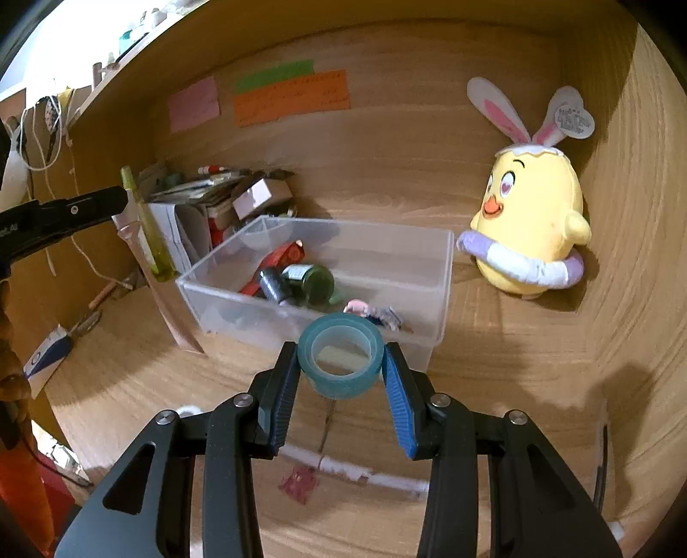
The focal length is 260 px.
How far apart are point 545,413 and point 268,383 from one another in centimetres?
22.4

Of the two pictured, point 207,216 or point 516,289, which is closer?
point 516,289

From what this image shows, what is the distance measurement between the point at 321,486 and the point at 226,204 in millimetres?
400

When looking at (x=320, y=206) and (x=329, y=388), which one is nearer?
(x=329, y=388)

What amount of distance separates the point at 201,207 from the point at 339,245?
0.232 m

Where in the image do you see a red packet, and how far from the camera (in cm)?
[284,257], 32.2 cm

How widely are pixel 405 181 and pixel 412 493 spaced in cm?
37.9

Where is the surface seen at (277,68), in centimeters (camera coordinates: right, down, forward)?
(-9.5, -33.7, 30.3)

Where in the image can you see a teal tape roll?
(340, 360)

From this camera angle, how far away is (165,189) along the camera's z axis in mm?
452

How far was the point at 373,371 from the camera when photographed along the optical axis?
0.105 m

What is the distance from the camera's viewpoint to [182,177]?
0.473 metres

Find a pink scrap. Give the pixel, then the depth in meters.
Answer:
(299,483), 0.149 meters

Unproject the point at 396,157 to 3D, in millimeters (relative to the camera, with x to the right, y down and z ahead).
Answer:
(84, -186, 350)

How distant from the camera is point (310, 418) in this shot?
0.640 feet

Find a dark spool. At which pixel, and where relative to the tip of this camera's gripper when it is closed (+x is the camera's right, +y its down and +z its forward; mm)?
[273, 285], offset (-67, -36, 132)

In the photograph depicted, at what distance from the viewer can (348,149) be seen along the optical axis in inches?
14.32

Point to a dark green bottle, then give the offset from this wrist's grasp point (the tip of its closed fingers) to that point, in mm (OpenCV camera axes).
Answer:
(311, 281), offset (-28, -40, 141)

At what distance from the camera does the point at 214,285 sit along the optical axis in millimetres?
290

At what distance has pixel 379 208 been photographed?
1.329ft

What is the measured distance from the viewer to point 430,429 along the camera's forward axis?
2.56 inches

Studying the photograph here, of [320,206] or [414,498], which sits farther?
[320,206]
